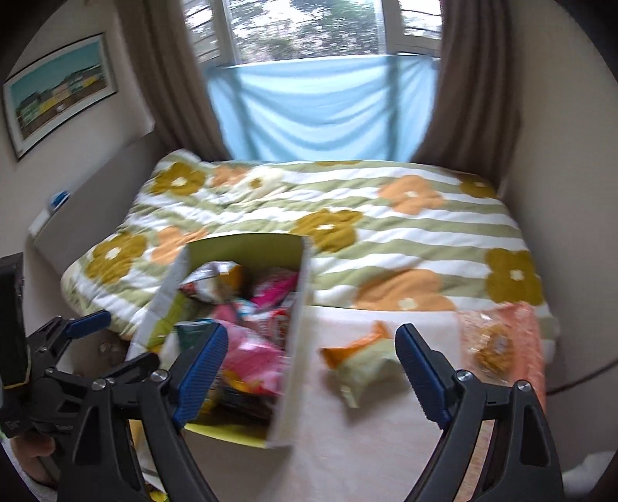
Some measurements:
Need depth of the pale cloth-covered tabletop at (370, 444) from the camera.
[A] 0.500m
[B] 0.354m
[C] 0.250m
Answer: C
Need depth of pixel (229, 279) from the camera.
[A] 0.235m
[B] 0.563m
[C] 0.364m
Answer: C
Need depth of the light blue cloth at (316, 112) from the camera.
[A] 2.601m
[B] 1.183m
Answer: B
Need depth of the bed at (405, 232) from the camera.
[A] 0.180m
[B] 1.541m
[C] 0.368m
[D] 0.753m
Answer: D
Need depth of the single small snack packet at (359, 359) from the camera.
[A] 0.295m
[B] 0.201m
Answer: A
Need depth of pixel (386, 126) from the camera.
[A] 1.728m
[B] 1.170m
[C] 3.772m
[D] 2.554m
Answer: B
